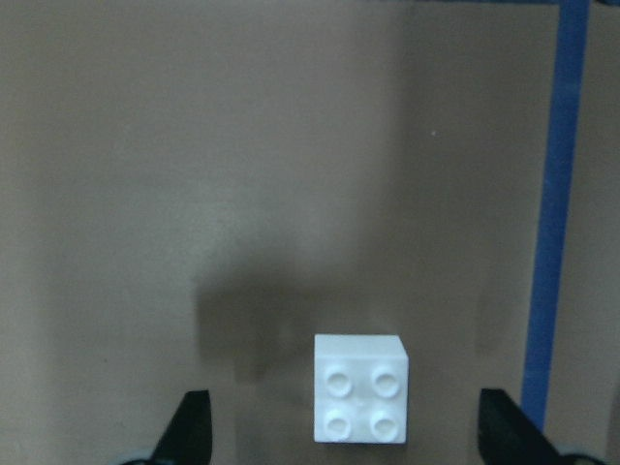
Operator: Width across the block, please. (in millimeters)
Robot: ~32 mm
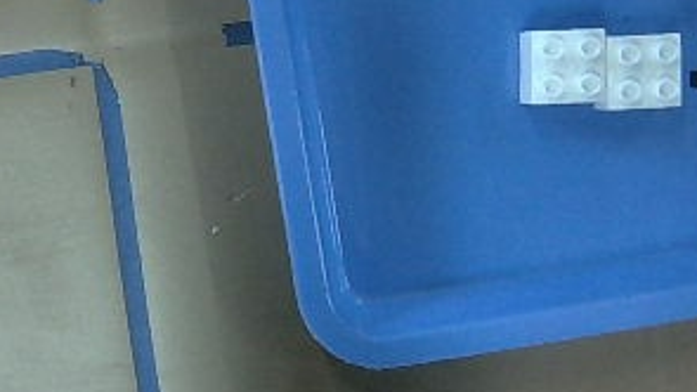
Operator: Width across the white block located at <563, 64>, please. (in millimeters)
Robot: ~35 mm
